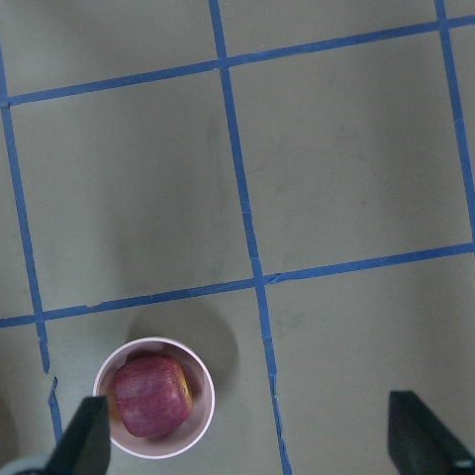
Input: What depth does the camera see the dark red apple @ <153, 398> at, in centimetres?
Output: 43.7 cm
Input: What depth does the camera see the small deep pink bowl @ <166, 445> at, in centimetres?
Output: 45.7 cm
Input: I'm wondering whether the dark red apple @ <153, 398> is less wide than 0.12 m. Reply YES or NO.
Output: YES
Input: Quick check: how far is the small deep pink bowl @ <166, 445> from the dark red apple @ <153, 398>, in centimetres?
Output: 5.9 cm
